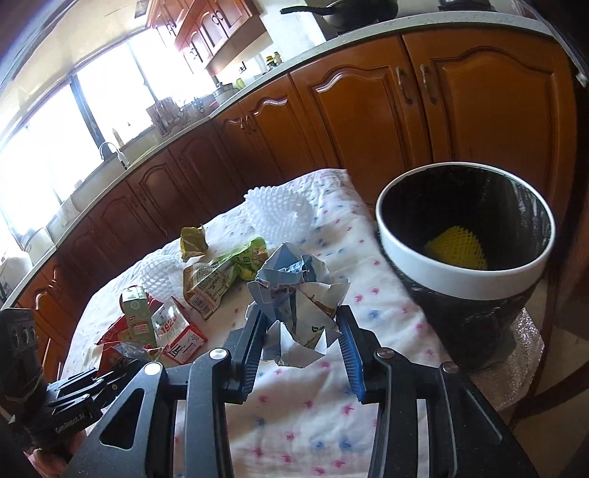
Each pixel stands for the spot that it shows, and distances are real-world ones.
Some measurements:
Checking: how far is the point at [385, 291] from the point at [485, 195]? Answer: 20.1 cm.
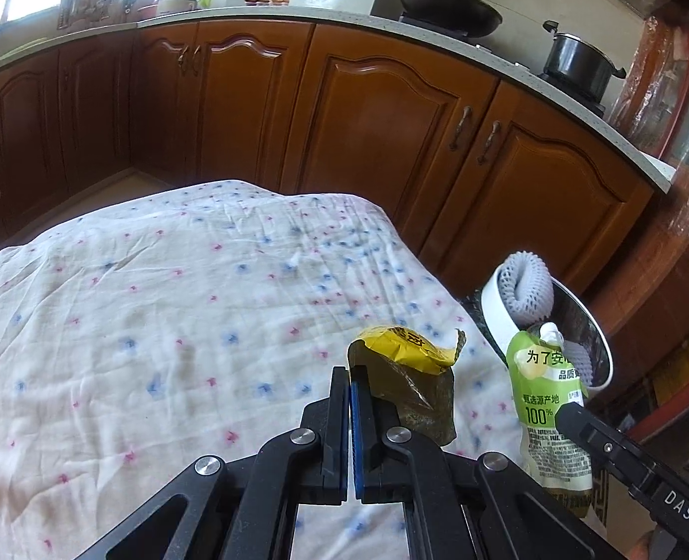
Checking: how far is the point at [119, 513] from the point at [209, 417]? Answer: 9.6 cm.
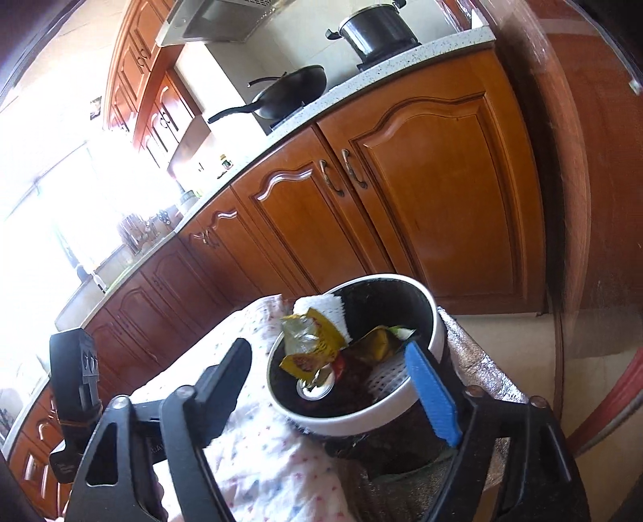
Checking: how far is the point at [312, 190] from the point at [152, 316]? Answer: 122.2 cm.
